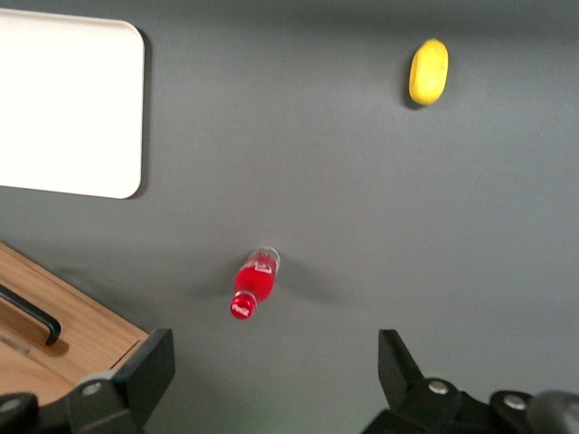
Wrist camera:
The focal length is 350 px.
Query: Find how much deeper the cabinet at pixel [80, 331] is than the point at [446, 417] in this image. Roughly is fine.
Result: About 446mm.
Query: Where along the depth axis is the point at [238, 164], counting from the camera? Roughly is fine.
Result: About 559mm.
Query: Estimate the camera's range to the point at [468, 200]. Roughly is fine.
Result: About 557mm.
Query: Depth estimate for the point at [348, 363], please. Roughly is fine.
Result: About 616mm.
Query: From where this photo was taken, how far away is the point at [550, 240]? Roughly is fine.
Result: About 564mm.
Query: Find the depth of the point at [545, 325]. Roughly is fine.
Result: About 591mm.
Query: Checking: how far is the point at [370, 337] from my camera right now? Roughly is fine.
Result: About 606mm.
